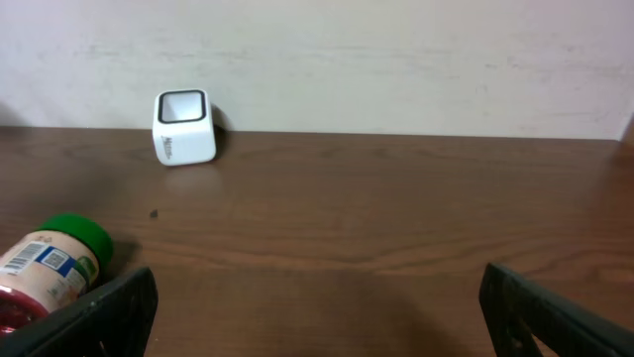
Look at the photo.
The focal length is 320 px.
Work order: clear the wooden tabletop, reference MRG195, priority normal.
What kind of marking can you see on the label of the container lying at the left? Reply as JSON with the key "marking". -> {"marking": "barcode"}
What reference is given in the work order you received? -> The work order's reference is MRG195.
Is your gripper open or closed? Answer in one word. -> Open
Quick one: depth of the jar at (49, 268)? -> 0.242 m
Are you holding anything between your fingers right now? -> No, nothing is held.
